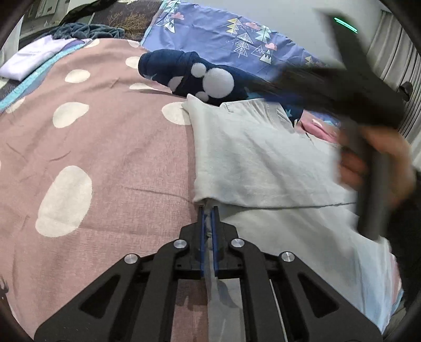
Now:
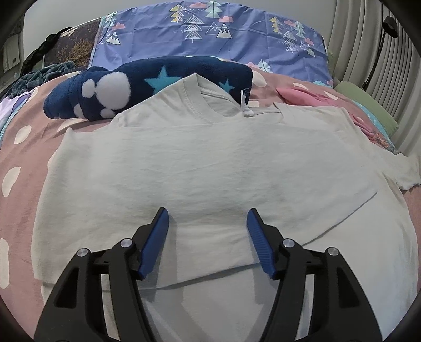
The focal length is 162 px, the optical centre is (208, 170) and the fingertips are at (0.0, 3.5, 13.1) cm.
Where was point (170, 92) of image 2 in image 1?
[259, 103]
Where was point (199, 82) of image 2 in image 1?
[277, 105]
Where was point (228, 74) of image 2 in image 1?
[291, 106]
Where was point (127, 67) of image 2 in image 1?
[230, 69]
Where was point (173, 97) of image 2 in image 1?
[261, 107]
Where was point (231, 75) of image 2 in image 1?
[293, 107]
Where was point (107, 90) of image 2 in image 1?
[215, 80]
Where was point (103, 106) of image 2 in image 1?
[202, 89]
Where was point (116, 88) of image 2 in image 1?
[223, 82]
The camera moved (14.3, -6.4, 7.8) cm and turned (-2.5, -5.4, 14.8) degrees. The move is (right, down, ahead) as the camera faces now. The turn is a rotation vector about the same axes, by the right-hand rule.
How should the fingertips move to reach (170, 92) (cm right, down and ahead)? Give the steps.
In image 1: (259, 103)
Lens distortion: too large to triangulate
Depth ≈ 19.8 cm
Right of the camera ≈ -5.1 cm
Down from the camera ≈ -10.5 cm
From the fingertips = (right, down, depth) - fingertips = (-5.1, -10.5, 19.8) - (0.0, 3.5, 13.1) = (-5.1, -14.0, 6.7) cm
Would the fingertips close on that exact spot? no
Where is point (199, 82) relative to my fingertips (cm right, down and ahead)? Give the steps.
In image 1: (277, 105)
Lens distortion: too large to triangulate
Depth ≈ 20.3 cm
Right of the camera ≈ -1.2 cm
Down from the camera ≈ -12.4 cm
From the fingertips = (right, down, depth) - fingertips = (-1.2, -12.4, 20.3) - (0.0, 3.5, 13.1) = (-1.2, -15.9, 7.2) cm
Would the fingertips close on that exact spot? no
